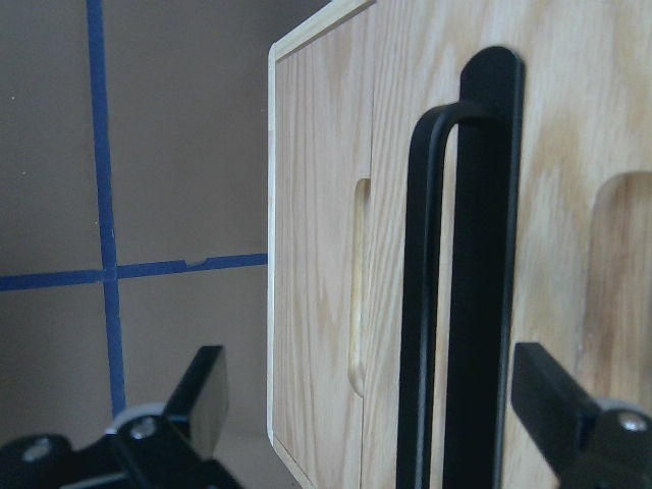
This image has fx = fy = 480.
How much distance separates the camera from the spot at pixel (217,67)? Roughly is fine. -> Measured from the camera, the spot at pixel (217,67) is 0.37 meters away.
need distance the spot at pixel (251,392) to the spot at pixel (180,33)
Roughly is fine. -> The 3D distance between the spot at pixel (251,392) and the spot at pixel (180,33) comes to 0.29 meters.
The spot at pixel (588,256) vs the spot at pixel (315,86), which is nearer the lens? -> Between the spot at pixel (588,256) and the spot at pixel (315,86), the one more in the foreground is the spot at pixel (588,256).
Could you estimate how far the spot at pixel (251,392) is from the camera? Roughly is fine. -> From the viewpoint of this photo, the spot at pixel (251,392) is 0.41 meters away.
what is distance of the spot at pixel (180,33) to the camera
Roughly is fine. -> Relative to the camera, the spot at pixel (180,33) sits at a depth of 0.35 meters.
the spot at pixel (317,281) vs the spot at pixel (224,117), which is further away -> From the camera's viewpoint, the farther of the spot at pixel (317,281) and the spot at pixel (224,117) is the spot at pixel (224,117).
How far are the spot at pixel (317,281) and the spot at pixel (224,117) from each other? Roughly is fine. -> A straight line from the spot at pixel (317,281) to the spot at pixel (224,117) would be 0.15 meters long.
